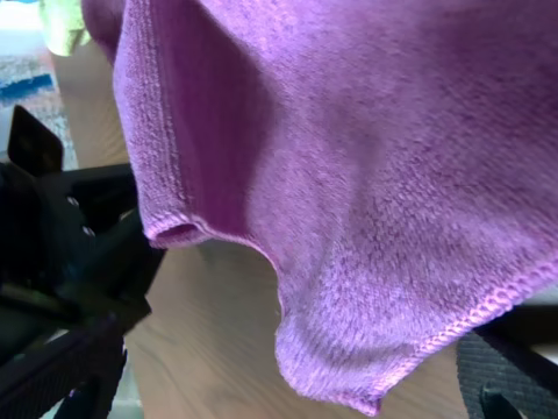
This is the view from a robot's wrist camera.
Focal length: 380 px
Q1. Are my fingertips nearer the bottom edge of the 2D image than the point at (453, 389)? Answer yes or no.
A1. No.

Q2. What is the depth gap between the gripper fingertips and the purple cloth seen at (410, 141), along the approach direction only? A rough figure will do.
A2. Still 2 centimeters.

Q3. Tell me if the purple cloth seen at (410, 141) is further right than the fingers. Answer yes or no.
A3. Yes.

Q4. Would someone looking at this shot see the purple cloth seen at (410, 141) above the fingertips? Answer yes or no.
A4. Yes.

